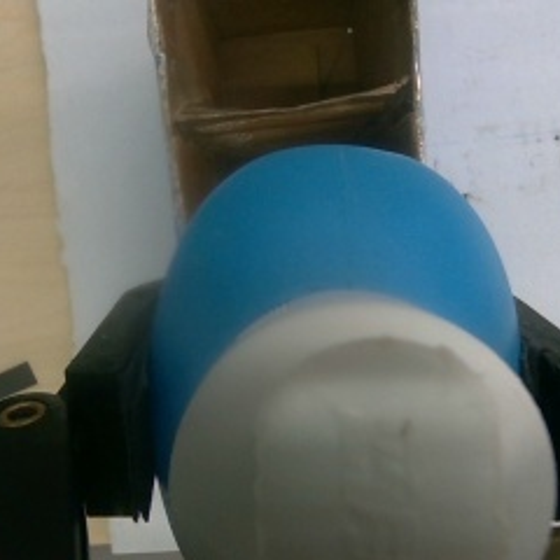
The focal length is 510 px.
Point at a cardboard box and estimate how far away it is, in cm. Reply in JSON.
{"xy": [290, 73], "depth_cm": 36.0}
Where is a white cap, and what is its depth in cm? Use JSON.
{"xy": [365, 449], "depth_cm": 5.4}
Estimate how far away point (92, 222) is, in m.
0.39
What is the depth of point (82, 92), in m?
0.38
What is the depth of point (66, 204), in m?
0.39
